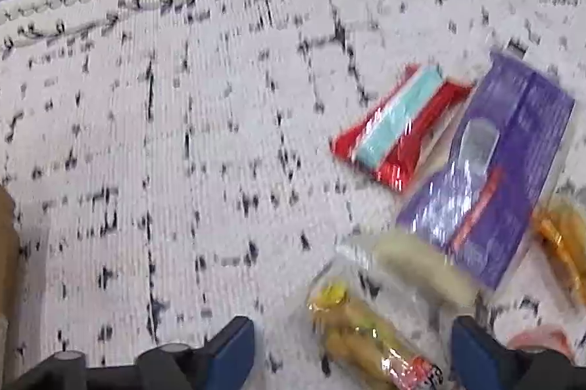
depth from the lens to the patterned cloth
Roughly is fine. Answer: around 0.21m
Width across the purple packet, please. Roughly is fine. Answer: around 0.04m
